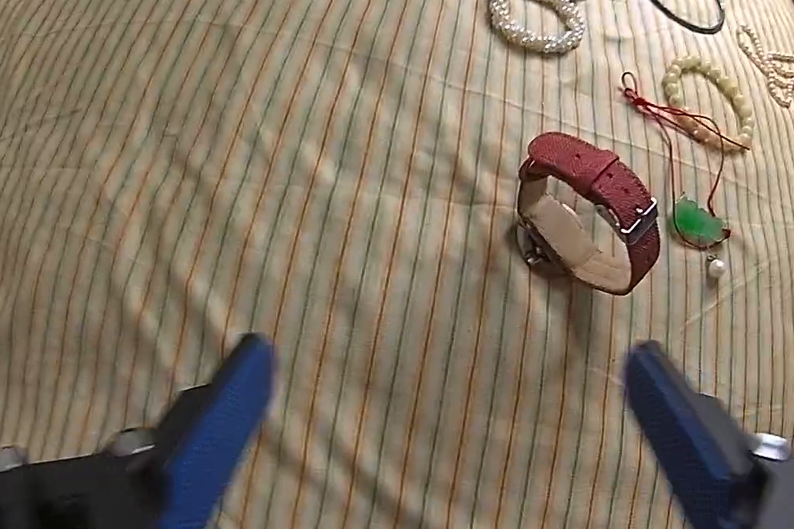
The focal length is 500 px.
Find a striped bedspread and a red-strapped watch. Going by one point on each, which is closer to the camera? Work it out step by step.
Striped bedspread: pixel (213, 110), depth ≈ 19.7 cm
Red-strapped watch: pixel (595, 172), depth ≈ 15.6 cm
Comparison: 15.6 < 19.7
Closer: red-strapped watch
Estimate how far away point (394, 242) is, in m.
0.19
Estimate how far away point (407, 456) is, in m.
0.16
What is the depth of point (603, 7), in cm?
26.5
